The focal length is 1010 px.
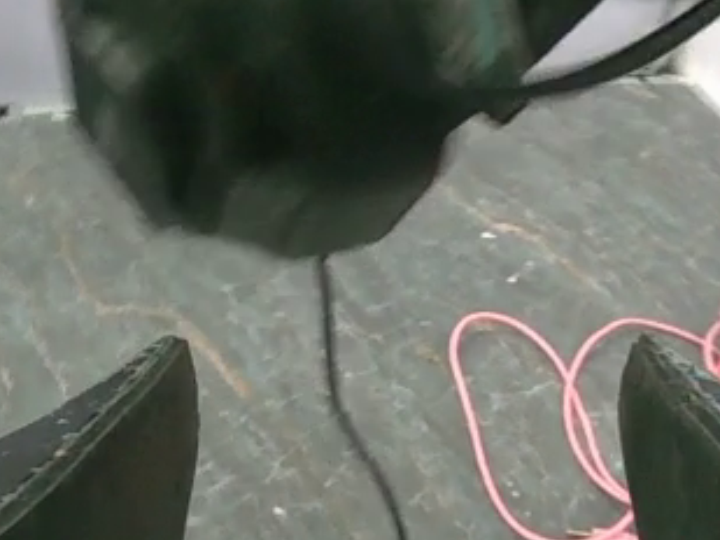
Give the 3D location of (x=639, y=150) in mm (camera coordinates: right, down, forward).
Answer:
(244, -105, 861)

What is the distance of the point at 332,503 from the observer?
1.759ft

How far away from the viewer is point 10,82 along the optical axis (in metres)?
0.819

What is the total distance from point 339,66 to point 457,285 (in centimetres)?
57.7

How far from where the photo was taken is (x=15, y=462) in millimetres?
97

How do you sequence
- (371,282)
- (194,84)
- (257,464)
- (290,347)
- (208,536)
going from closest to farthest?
(194,84) → (208,536) → (257,464) → (290,347) → (371,282)

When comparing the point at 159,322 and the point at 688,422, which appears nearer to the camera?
the point at 688,422

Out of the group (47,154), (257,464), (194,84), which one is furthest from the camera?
(47,154)

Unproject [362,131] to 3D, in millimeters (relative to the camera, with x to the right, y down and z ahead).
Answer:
(0, -16, 118)

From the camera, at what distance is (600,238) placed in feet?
2.469

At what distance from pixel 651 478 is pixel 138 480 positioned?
0.061 meters

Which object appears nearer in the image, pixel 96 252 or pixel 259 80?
pixel 259 80

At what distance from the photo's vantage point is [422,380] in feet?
2.009

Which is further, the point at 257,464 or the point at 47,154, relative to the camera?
the point at 47,154

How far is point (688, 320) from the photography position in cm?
69.7

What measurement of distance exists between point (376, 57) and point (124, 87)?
3.6 cm

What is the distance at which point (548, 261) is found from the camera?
2.371 ft

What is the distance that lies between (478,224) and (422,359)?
0.153 meters

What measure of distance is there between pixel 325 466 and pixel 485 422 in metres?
0.104

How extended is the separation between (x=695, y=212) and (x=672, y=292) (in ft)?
0.372

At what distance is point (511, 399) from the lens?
24.12 inches

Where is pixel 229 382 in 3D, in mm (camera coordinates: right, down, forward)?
(-74, 65, 587)

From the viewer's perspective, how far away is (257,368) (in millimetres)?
599
